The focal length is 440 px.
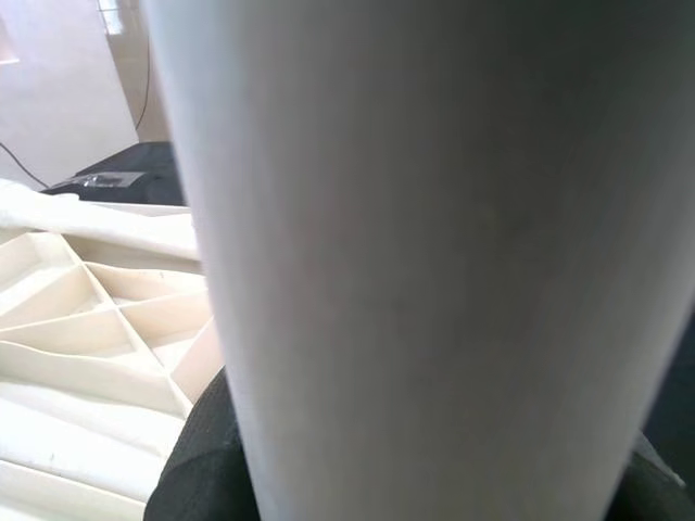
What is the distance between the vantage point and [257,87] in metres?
0.043

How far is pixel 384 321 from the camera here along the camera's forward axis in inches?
1.92

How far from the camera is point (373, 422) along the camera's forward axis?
54 millimetres

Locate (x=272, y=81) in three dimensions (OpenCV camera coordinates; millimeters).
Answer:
(-7, -17, 43)

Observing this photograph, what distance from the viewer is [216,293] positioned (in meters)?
0.060

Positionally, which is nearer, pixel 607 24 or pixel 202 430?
pixel 607 24

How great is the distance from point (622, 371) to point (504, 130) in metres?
0.034

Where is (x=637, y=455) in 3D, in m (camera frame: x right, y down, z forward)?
(0.042, 0.029, 0.063)

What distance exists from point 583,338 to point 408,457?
25mm

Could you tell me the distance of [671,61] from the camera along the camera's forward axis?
0.131ft

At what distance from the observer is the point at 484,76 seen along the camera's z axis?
1.53 inches

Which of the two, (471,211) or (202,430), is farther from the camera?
(202,430)

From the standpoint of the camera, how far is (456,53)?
0.038 meters

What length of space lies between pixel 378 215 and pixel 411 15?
0.018 meters

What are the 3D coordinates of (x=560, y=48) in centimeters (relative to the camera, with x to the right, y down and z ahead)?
(1.8, -1.8, 3.8)

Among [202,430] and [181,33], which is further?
[202,430]

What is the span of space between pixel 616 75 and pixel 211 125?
0.040m

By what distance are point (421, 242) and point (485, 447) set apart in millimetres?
28

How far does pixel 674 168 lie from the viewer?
0.044 m

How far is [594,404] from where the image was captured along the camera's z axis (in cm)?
5.4

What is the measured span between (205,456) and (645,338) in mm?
59
